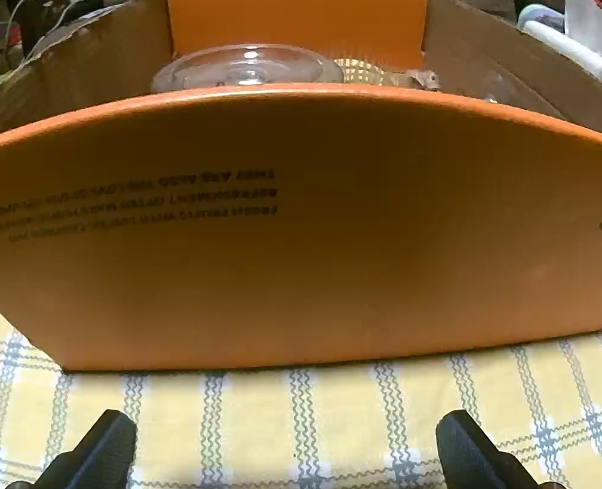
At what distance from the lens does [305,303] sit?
0.291 feet

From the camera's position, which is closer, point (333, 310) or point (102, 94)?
point (333, 310)

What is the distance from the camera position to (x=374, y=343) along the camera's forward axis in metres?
0.11

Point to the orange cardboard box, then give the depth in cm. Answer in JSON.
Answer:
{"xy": [294, 222], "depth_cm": 6.8}

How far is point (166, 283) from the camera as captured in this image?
7.7cm

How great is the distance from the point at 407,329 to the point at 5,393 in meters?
0.15

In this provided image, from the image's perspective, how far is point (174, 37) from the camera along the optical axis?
0.28 m

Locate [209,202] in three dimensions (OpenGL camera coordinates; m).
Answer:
(-0.016, 0.008, -0.063)

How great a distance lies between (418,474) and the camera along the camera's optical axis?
0.09m

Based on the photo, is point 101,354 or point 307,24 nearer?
point 101,354

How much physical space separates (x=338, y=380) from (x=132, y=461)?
73 millimetres

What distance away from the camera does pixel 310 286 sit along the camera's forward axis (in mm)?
84

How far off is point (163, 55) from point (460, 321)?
0.946 ft

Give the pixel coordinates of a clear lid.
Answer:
[246,68]

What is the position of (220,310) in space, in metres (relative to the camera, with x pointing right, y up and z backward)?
(-0.020, -0.016, -0.087)

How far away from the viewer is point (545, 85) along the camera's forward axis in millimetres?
169

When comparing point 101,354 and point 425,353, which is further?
point 425,353

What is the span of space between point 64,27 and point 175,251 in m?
1.28

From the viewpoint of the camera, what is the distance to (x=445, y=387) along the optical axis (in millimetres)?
113
